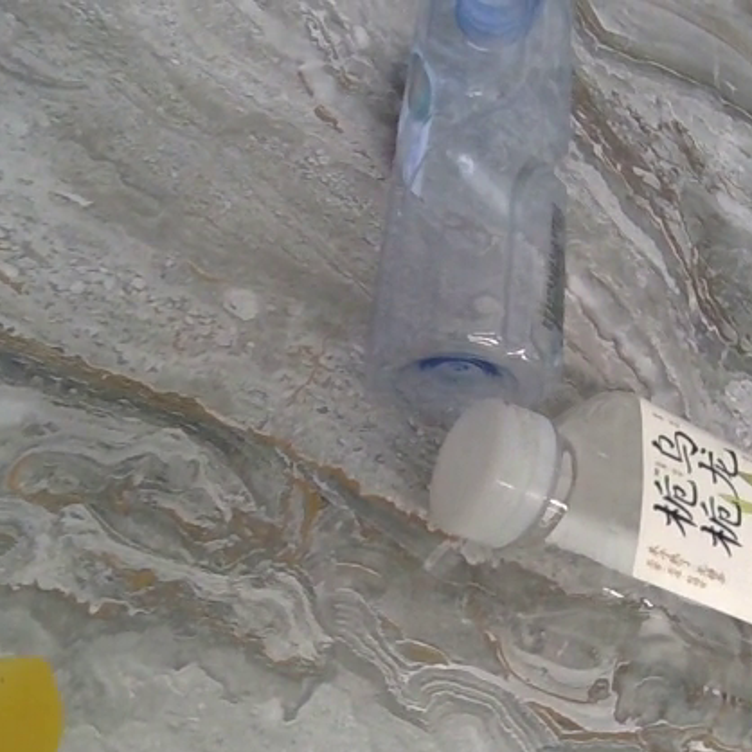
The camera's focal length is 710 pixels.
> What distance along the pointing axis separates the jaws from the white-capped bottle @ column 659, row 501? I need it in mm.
98 millimetres
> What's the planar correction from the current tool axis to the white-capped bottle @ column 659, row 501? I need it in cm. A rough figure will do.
Right by 7 centimetres, down by 3 centimetres
